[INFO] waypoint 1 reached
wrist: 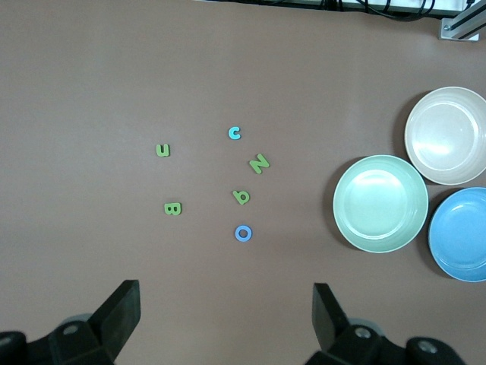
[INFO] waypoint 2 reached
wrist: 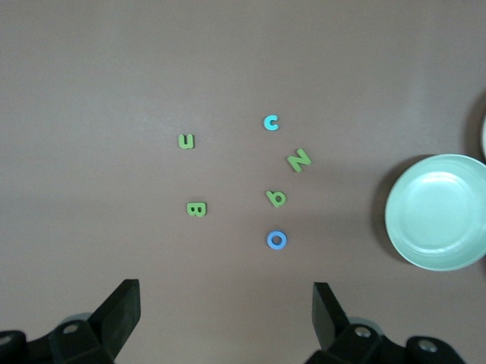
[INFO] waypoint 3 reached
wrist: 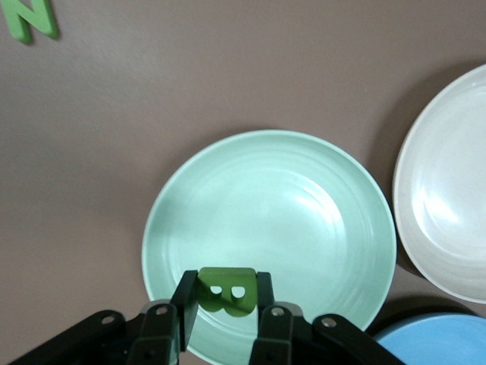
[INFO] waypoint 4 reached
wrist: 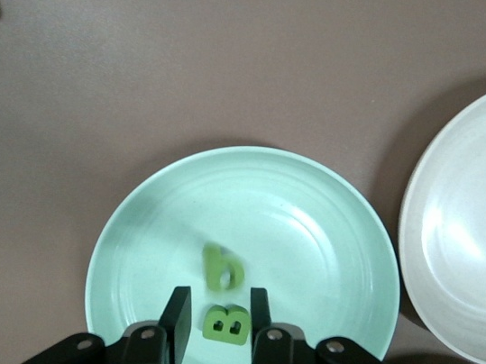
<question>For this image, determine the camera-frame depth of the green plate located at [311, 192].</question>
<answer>Approximately 22.5cm.</answer>
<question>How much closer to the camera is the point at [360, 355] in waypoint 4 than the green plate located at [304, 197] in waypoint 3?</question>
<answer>13.8cm.</answer>
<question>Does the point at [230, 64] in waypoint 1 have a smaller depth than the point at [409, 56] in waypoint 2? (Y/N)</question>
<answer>N.</answer>
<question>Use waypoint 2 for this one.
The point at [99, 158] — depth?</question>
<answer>Approximately 50.5cm.</answer>
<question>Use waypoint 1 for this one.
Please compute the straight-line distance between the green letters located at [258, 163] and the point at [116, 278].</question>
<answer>Approximately 36.9cm.</answer>
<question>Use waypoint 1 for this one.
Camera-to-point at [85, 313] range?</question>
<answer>Approximately 58.9cm.</answer>
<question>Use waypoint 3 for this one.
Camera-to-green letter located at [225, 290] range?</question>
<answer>Approximately 14.8cm.</answer>
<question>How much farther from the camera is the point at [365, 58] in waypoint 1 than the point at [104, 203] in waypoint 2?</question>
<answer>8.2cm.</answer>
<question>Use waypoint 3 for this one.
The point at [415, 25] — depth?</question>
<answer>Approximately 23.5cm.</answer>
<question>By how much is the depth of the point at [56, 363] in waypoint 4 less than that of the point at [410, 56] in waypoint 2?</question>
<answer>37.9cm.</answer>
